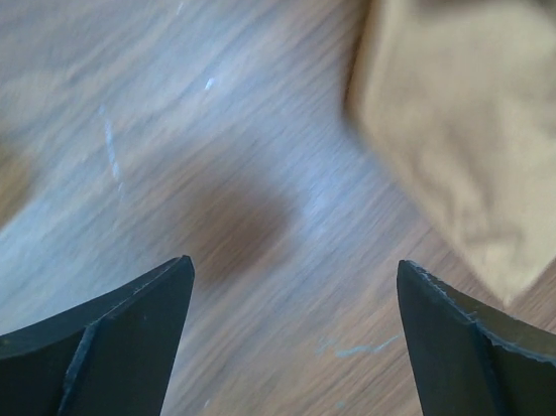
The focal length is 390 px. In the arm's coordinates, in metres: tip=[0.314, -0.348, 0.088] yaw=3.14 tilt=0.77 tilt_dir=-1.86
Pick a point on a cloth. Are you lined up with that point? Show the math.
Cloth: at (486, 72)
Where the gripper would land if lowered vertically: (264, 233)
Gap right in the image ≈ 0.142 m
Gap up in the image ≈ 0.096 m
Image right, in the arm's axes = (cos(yaw), sin(yaw)) = (cos(3.14), sin(3.14)) = (-1.000, 0.002)
Image up, in the arm's axes = (-sin(yaw), cos(yaw)) = (-0.002, -1.000)
Move = gap right * image right + gap up * image up = 0.142 * (-1.000, 0.002) + 0.096 * (-0.002, -1.000) = (-0.142, -0.096) m
Target = tip + move = (0.314, -0.348) + (-0.142, -0.096) = (0.172, -0.444) m
Distance to move = sqrt((-0.142)^2 + (-0.096)^2) = 0.171 m
Lined up (within 0.02 m)? 0.171 >= 0.02, so no
